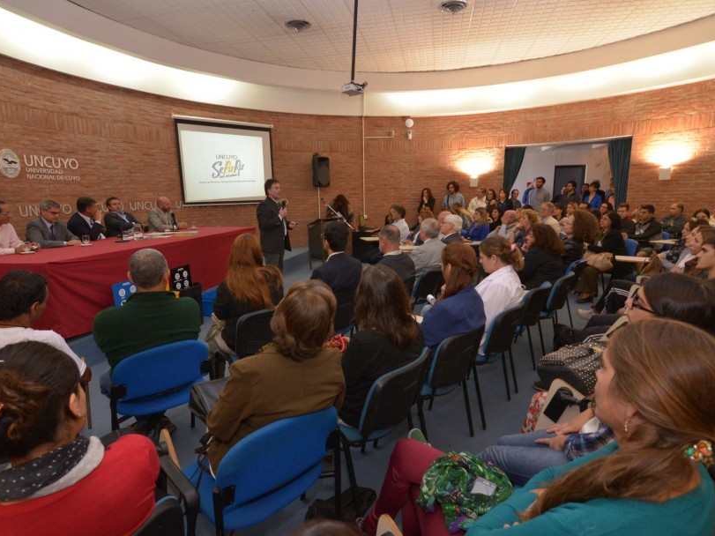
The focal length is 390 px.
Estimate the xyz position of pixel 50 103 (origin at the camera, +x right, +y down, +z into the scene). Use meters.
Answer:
(-4.69, -2.51, 5.97)

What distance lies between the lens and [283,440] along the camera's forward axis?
57.0 inches

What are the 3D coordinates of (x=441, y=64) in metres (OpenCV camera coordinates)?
(2.00, -4.84, 9.34)

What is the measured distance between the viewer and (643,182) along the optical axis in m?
8.62

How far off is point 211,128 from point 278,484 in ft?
28.1

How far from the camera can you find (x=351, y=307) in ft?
11.6

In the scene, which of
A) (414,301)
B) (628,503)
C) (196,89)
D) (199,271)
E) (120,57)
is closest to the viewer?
(628,503)

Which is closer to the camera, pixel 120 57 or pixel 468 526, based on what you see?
pixel 468 526

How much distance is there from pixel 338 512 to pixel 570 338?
2363 millimetres

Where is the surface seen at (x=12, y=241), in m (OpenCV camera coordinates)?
(-3.94, -0.30, 4.46)

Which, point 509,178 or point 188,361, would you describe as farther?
point 509,178

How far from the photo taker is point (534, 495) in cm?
114

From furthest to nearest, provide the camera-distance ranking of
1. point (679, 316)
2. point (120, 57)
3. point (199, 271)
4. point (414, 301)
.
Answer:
point (120, 57) > point (199, 271) > point (414, 301) > point (679, 316)

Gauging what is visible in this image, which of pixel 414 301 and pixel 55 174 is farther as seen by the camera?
pixel 55 174

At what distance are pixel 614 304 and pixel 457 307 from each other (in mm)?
2382

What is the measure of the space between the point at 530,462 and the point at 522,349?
295 centimetres

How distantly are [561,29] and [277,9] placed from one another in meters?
5.11

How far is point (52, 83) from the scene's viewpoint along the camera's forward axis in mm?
5977

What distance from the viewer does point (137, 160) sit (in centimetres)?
736

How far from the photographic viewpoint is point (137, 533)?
3.36 feet

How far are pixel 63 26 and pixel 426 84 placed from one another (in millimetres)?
7605

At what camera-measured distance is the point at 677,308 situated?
178cm

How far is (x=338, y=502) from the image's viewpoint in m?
1.90
